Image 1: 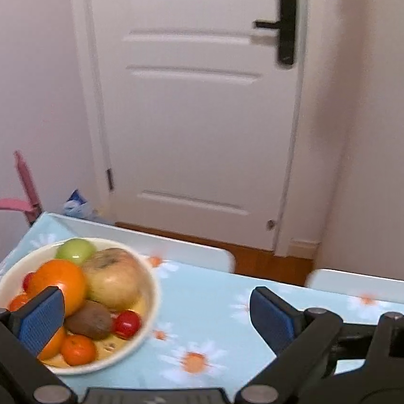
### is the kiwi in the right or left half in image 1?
Left.

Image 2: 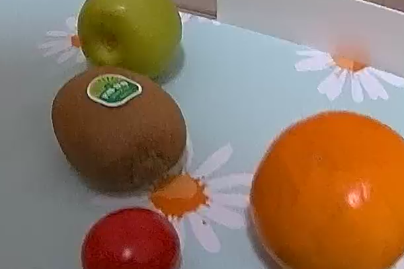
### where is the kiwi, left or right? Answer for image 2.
Left.

